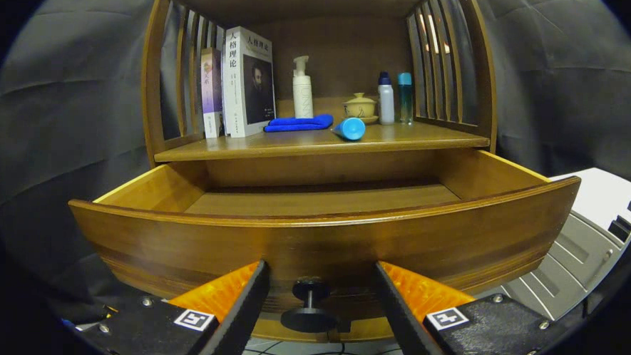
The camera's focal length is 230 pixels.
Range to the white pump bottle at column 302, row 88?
about 50.3 centimetres
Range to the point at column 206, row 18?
about 40.2 centimetres
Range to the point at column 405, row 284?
about 10.8 centimetres
